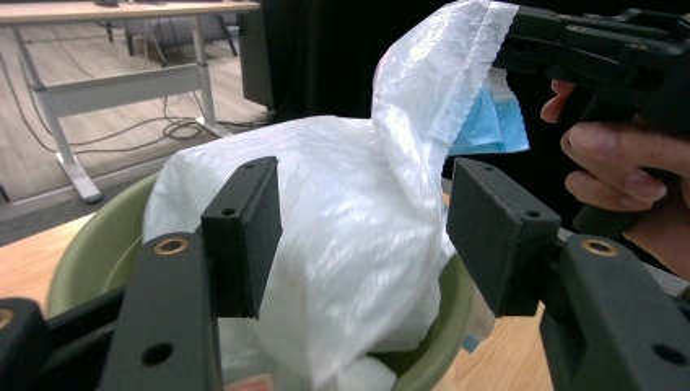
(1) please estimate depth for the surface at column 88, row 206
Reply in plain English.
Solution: That's 148.3 cm.
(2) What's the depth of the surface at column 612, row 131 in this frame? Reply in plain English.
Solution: I'd estimate 15.1 cm.
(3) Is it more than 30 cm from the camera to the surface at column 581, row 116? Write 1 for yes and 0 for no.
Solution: 0
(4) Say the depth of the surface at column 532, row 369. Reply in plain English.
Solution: It's roughly 35.4 cm from the lens.
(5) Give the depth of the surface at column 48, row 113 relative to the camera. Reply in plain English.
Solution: Depth: 150.5 cm.
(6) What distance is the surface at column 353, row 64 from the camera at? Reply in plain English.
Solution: It's about 168.6 cm away.
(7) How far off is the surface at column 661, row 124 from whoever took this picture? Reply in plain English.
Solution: Estimated at 14.3 cm.
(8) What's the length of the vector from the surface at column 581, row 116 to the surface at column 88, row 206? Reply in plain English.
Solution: I get 178.2 cm.
